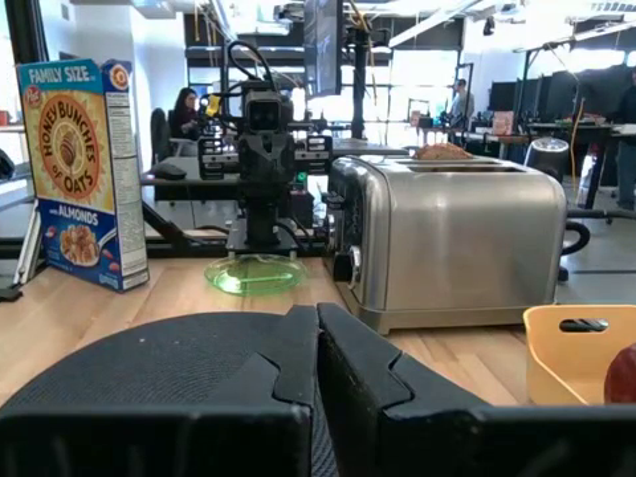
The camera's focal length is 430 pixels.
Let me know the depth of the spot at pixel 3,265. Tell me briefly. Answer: About 715 millimetres from the camera.
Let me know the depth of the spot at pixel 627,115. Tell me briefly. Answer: About 4523 millimetres from the camera.
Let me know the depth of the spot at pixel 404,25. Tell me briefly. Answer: About 5274 millimetres from the camera.
